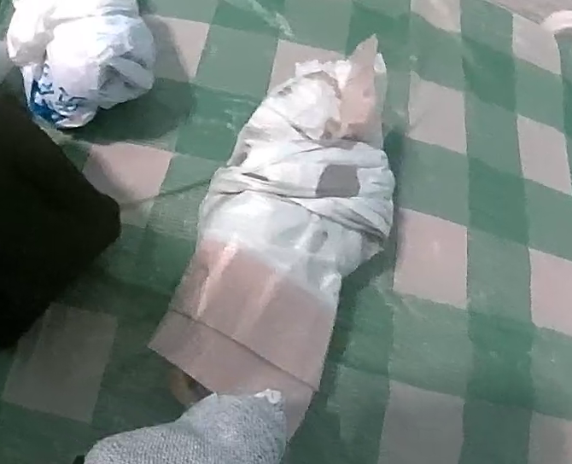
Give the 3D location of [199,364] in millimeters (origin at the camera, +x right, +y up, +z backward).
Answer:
(-21, -32, -125)

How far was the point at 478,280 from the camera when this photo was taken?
0.192 metres

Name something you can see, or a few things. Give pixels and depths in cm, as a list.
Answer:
- black roll (8, 226): 13.1 cm
- green checked tablecloth (538, 345): 18.5 cm

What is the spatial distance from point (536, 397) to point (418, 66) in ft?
0.483

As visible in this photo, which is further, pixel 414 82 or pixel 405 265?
pixel 414 82

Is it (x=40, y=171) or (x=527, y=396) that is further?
(x=527, y=396)

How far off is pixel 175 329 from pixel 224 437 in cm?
3.9

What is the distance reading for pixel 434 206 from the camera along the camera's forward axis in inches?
7.99

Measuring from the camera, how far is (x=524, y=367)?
0.180 meters

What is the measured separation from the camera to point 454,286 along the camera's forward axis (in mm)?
189

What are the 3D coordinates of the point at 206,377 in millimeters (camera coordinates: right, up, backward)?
(-19, -36, -125)

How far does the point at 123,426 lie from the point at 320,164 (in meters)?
0.095

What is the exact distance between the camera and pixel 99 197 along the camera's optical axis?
149 millimetres

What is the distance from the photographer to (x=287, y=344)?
137mm

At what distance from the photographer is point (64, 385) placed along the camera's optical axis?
14.2cm

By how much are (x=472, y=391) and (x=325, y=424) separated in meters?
0.056

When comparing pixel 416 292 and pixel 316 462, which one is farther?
pixel 416 292

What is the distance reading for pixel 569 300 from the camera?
0.197 meters
